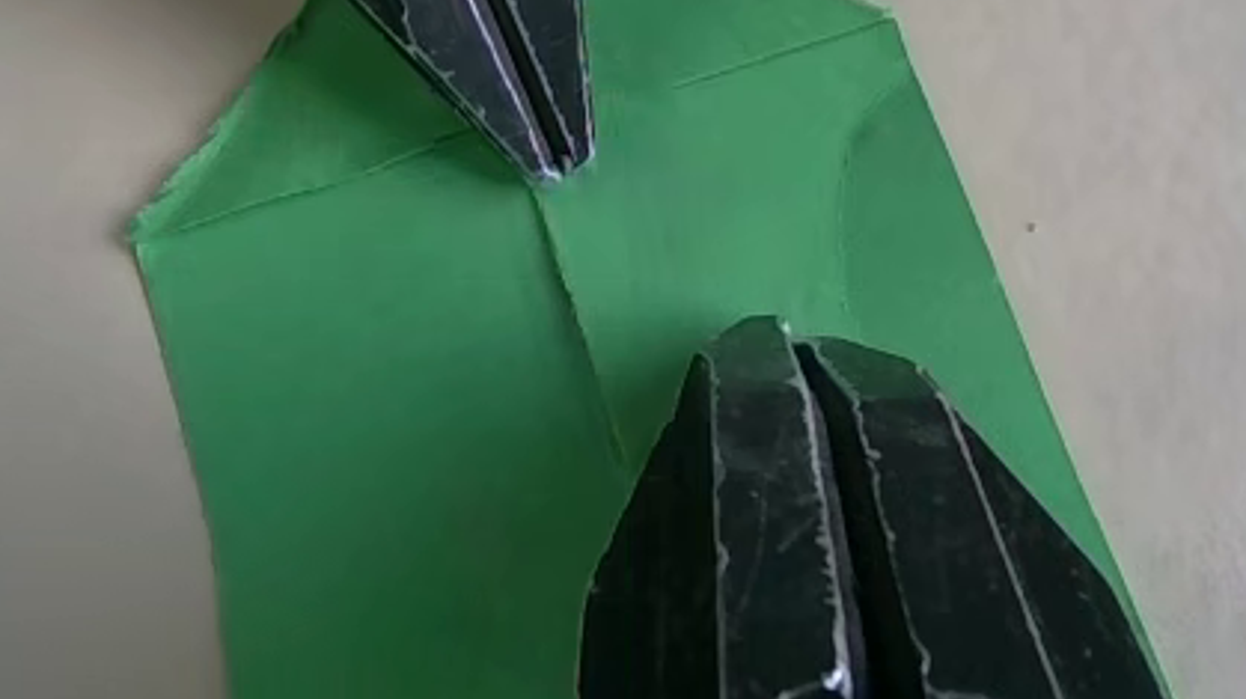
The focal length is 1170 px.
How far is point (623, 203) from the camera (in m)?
0.112
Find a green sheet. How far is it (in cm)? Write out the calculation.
Location: (426, 352)
Endpoints: (178, 387), (909, 63)
Apparent size = √((909 - 178)² + (387 - 63)²) = 800 px
Physical size ≈ 7.6 cm
Depth = focal length × physical size / apparent size = 1170 × 7.6 / 800 = 11.1 cm
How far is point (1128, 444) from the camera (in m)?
0.102
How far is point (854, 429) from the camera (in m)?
0.077
